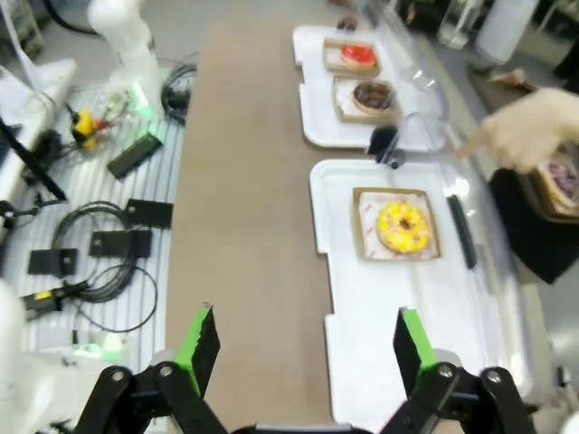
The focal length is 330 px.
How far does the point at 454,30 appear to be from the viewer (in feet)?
8.39

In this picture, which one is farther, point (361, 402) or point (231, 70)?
point (231, 70)

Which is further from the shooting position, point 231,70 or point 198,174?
point 231,70

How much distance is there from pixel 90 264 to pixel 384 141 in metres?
0.68

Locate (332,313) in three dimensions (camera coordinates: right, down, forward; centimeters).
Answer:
(5.9, 13.5, 48.4)

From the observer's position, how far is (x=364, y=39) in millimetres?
826

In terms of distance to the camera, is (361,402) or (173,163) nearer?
(361,402)

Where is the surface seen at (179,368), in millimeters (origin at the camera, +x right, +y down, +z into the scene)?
(-36, 46, 94)

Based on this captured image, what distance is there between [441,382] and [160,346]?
0.61m

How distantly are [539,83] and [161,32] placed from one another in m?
3.58

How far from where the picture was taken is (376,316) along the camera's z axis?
48.7 centimetres

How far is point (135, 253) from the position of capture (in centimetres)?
64.6

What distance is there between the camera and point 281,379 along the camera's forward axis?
438 mm

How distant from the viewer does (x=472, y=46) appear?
2.65 meters

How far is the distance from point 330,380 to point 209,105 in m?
0.59

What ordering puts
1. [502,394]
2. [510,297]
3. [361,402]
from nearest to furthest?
1. [502,394]
2. [510,297]
3. [361,402]

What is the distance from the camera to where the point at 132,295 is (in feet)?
2.02

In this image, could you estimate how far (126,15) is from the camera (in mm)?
567

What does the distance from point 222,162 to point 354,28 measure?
59.6cm

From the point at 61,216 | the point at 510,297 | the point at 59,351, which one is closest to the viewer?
the point at 510,297

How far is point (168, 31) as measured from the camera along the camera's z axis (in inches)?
87.86

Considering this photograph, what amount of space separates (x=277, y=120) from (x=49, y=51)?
3112mm

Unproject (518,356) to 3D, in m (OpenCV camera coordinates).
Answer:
(0.258, 0.152, 0.292)
